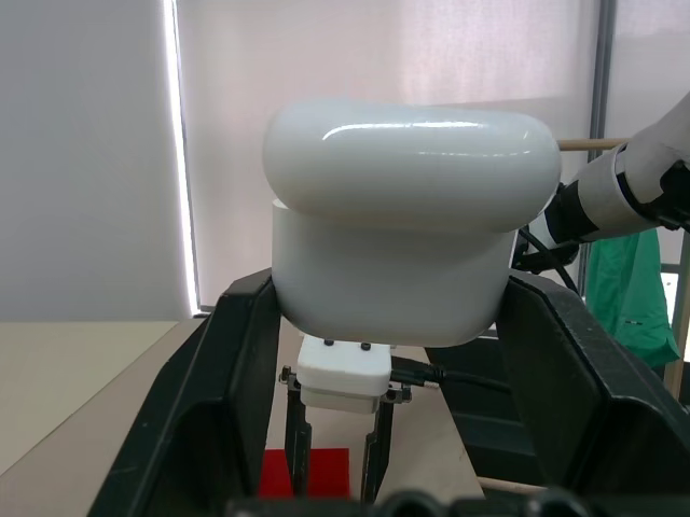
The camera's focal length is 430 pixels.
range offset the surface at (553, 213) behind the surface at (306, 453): 7.1 cm
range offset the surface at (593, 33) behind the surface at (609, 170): 61.1 cm
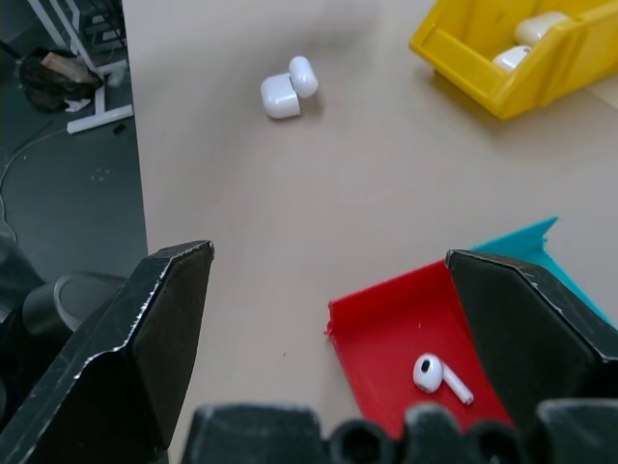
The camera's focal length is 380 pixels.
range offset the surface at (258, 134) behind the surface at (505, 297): 26.4 cm
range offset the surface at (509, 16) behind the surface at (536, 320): 29.3 cm
